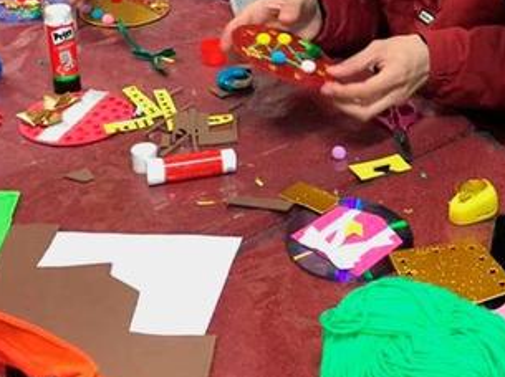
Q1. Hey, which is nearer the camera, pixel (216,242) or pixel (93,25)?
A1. pixel (216,242)

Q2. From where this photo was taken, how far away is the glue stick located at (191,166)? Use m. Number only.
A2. 1.48

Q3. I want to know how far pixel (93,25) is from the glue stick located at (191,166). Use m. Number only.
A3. 0.42

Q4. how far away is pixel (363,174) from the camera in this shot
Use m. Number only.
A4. 1.49

